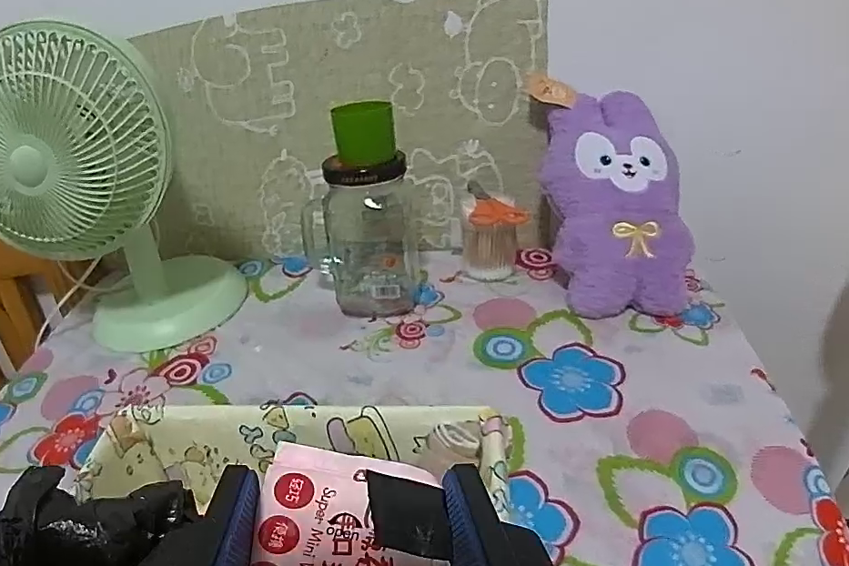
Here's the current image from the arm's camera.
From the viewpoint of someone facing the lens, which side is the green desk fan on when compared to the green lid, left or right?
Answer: Right.
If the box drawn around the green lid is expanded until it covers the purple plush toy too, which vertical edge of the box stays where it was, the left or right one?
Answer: Left.
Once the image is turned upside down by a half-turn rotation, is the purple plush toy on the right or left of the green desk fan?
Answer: Left.
